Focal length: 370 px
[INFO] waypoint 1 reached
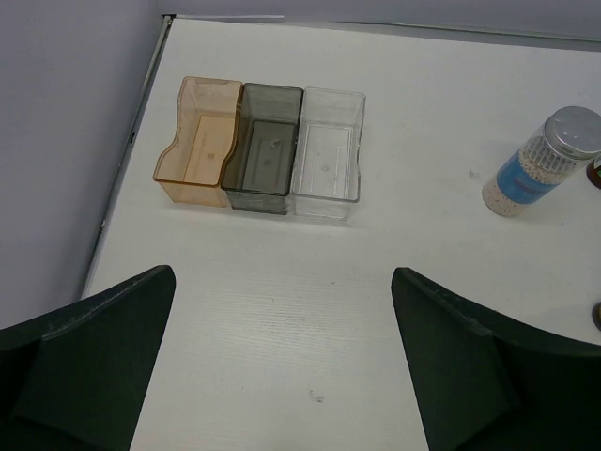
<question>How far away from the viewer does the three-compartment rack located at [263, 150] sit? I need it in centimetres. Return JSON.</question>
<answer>{"answer_cm": 51.5}</answer>
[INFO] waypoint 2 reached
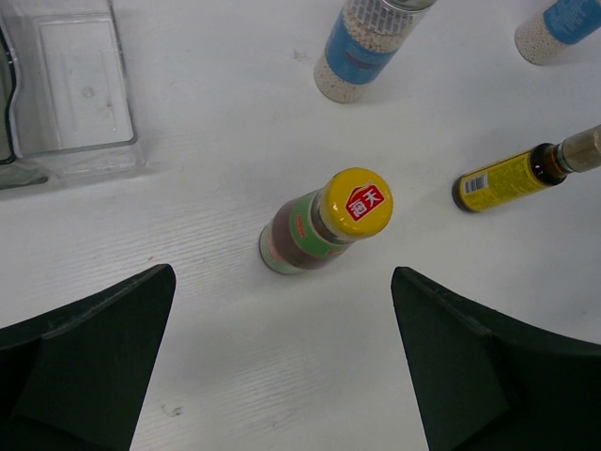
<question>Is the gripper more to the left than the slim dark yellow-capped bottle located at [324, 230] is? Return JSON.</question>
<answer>{"answer": true}</answer>
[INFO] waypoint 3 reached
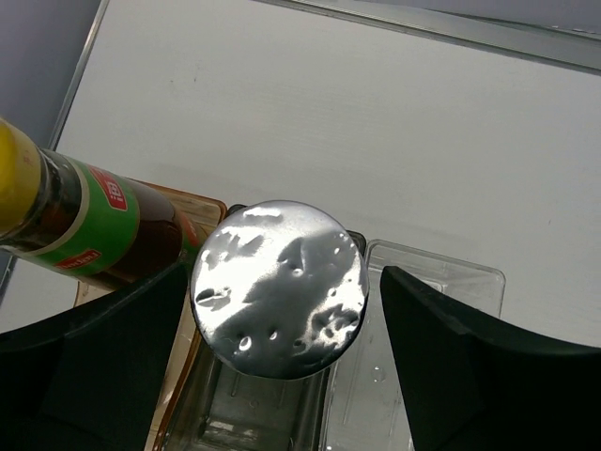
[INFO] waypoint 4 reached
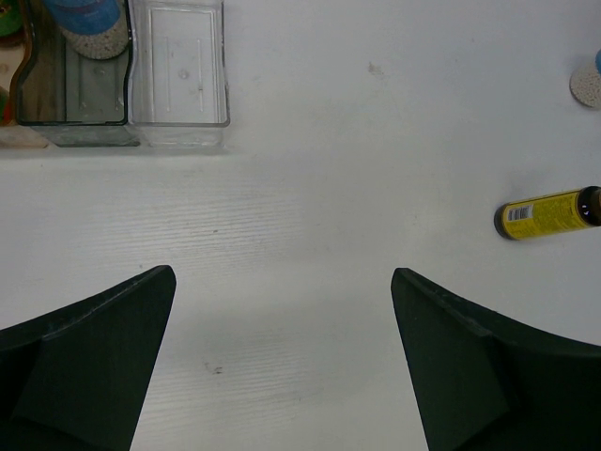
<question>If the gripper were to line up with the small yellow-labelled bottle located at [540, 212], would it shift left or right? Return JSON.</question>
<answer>{"answer": "right"}</answer>
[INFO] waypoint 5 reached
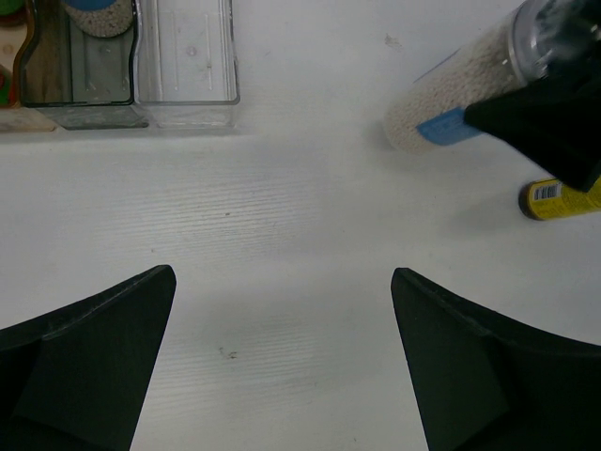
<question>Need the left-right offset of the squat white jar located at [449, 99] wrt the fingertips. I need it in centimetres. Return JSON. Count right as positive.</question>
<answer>{"right_cm": 10.1}</answer>
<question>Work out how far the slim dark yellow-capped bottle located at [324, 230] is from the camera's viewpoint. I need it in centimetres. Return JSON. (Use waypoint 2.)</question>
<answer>{"answer_cm": 18.0}</answer>
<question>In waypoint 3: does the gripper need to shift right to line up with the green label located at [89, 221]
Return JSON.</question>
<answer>{"answer": false}</answer>
